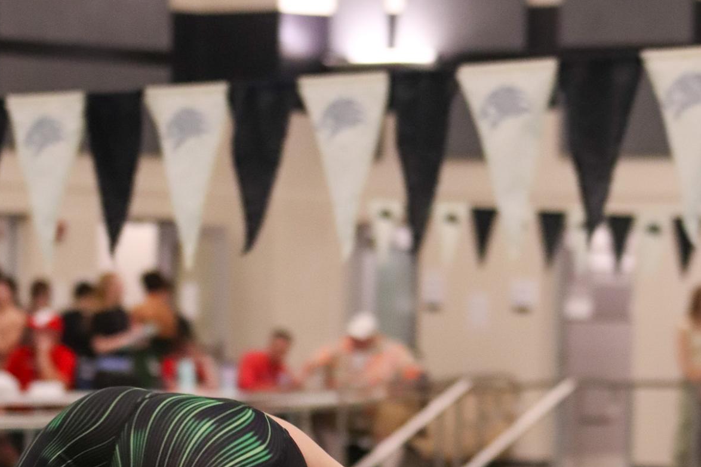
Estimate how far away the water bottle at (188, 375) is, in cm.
1626.0
